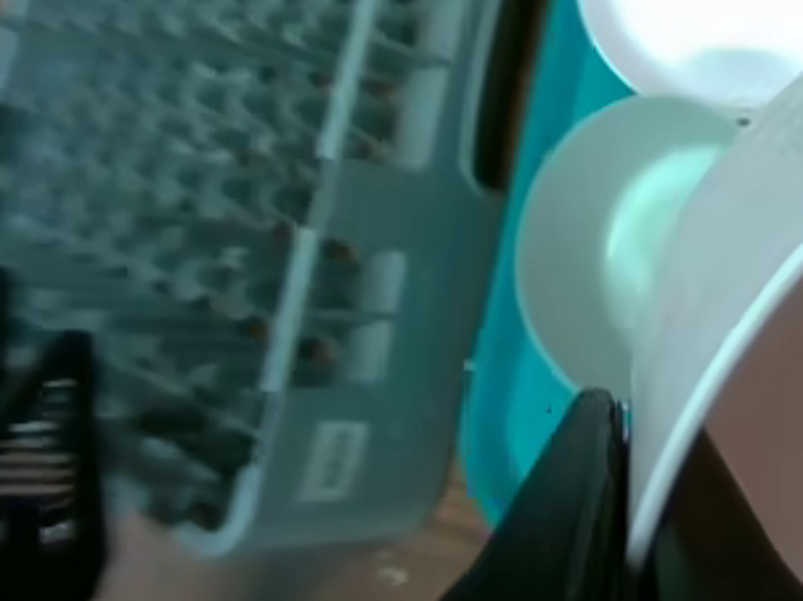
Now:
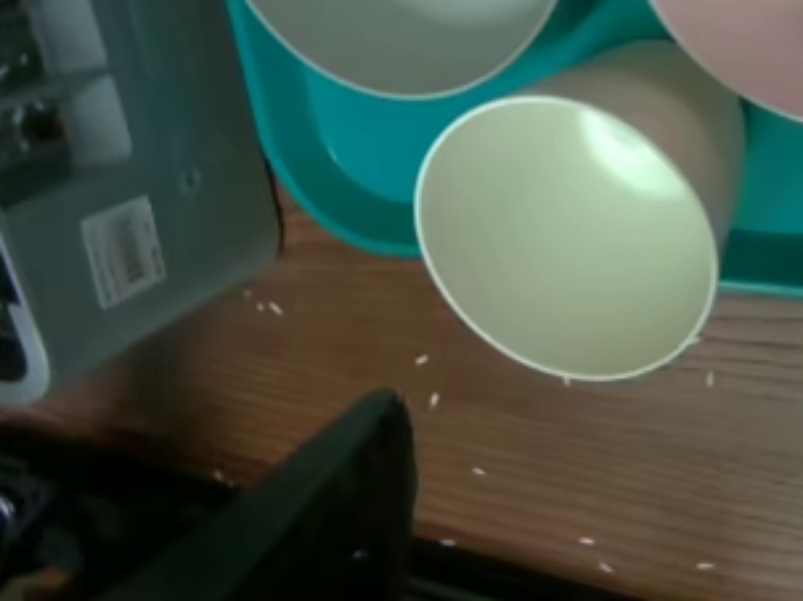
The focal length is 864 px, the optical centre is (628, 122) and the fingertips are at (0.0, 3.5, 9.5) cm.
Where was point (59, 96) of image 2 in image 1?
[354, 322]
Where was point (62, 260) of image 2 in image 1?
[296, 446]
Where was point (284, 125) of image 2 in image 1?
[489, 400]
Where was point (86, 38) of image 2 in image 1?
[390, 291]
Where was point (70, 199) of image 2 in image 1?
[325, 400]
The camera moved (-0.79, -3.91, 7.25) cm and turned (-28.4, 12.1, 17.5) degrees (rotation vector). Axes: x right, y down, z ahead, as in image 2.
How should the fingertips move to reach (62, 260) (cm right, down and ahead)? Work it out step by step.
In image 1: (296, 446)
Lens distortion: small
With the camera's turn undone = (296, 446) rotated by (28.4, -12.1, -17.5) degrees = (159, 130)
Disparity in y = 130 - 260 = -130 px
Pixels from centre = 130 - 122 = 8 px
Depth = (focal length * move down - pixels from centre * move ahead) / disparity = (864 * (-3.91) - 8 * 7.25) / (-130) = (-3378.24 - 58) / (-130) = -3436.24 / (-130) = 26.4 cm
Right of the camera ~ -17.5 cm
Down from the camera ~ 4.3 cm
From the fingertips = (right, down, depth) - fingertips = (-17.5, 4.3, 26.4) - (0.0, 3.5, 9.5) = (-17.5, 0.8, 16.9) cm
Between the fingers? no
